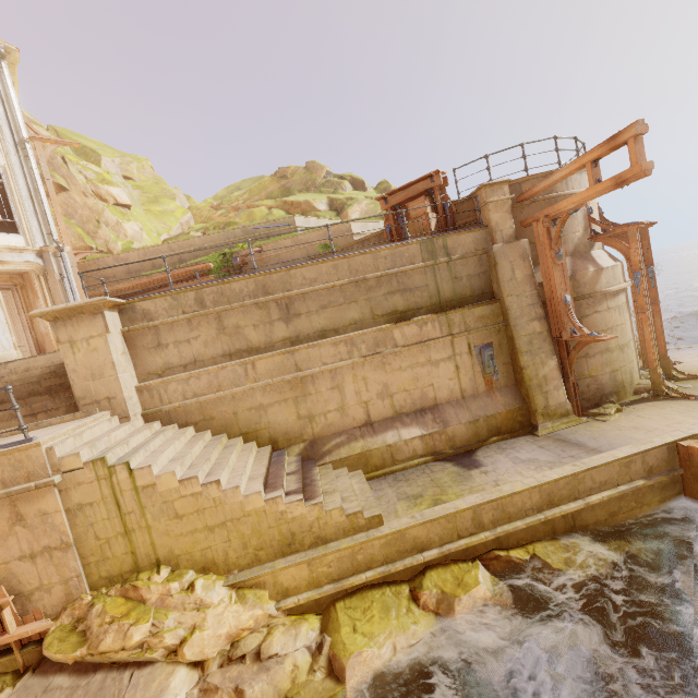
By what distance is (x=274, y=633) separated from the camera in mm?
6164

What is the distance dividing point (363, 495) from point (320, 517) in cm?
135

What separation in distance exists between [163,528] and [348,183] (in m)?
27.8

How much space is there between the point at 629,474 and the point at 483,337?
14.7 ft

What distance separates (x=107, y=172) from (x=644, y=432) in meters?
31.4

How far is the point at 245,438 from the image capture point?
358 inches

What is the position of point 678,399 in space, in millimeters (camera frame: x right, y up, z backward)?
(9091, -1397, -9617)

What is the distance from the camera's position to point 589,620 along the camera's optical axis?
6703 mm

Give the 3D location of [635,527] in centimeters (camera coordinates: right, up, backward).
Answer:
(633, -394, -771)

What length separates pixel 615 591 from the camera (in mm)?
7027

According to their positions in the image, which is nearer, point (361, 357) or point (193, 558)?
point (193, 558)

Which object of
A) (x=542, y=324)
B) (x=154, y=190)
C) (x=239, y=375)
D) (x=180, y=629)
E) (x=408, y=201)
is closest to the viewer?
(x=180, y=629)

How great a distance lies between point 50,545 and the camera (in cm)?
605

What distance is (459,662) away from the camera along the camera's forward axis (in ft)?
20.4

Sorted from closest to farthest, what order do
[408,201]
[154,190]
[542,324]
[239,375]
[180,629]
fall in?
[180,629] → [239,375] → [542,324] → [408,201] → [154,190]

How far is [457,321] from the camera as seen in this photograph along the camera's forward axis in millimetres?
9820

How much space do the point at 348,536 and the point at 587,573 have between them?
15.2 ft

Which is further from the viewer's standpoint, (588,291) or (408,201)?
(408,201)

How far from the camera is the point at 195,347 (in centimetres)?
898

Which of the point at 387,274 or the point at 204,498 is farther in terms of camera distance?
the point at 387,274

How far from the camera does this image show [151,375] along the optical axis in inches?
349

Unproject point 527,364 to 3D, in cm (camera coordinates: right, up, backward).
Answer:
(493, -44, -965)

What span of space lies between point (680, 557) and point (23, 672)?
12.8 metres
